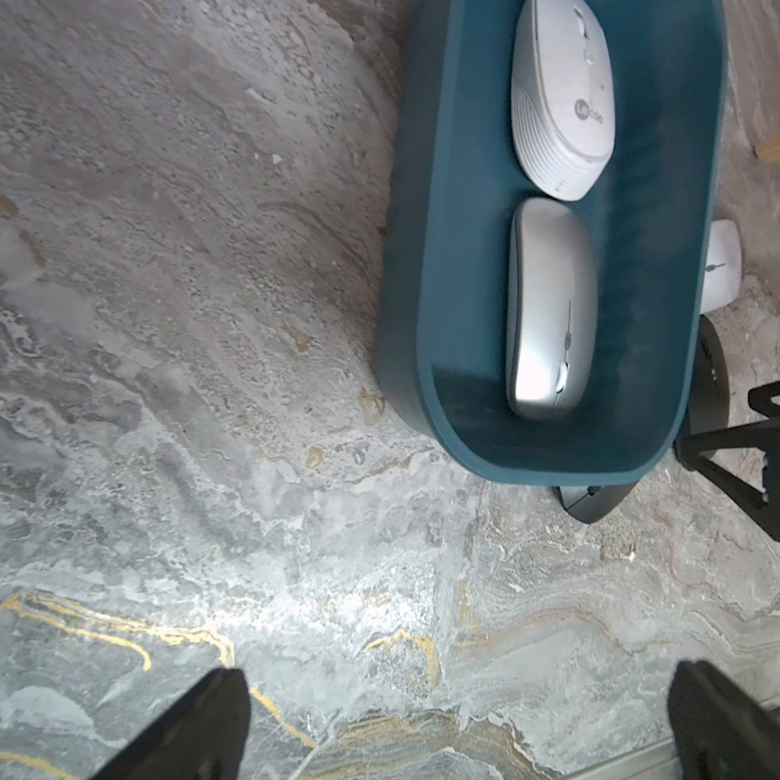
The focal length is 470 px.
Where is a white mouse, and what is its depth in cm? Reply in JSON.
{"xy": [561, 56], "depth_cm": 21.7}
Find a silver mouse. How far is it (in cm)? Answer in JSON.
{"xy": [552, 256], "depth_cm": 23.4}
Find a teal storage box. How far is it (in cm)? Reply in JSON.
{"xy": [459, 181], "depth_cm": 22.6}
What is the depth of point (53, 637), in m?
0.158
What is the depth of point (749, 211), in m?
0.384
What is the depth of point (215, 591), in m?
0.185
